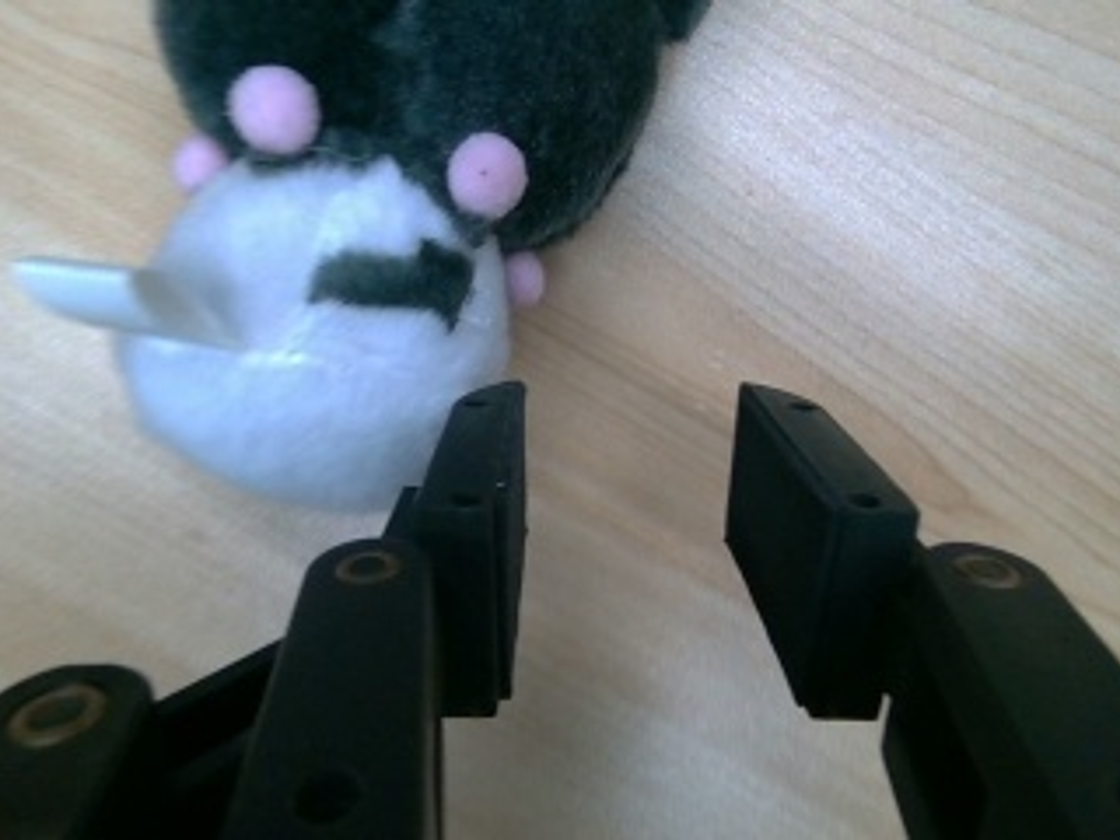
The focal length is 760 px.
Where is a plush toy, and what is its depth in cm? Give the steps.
Pixel: (421, 127)
Edges: (177, 85), (545, 281)
Size in pixels = sqrt((545 - 177)^2 + (281 - 85)^2) = 417 px
True size ≈ 5.8 cm
Depth = focal length * true size / size in pixels = 760 * 5.8 / 417 = 10.6 cm
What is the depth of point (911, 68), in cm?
14.2
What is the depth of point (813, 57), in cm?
14.1
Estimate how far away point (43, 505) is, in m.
0.141
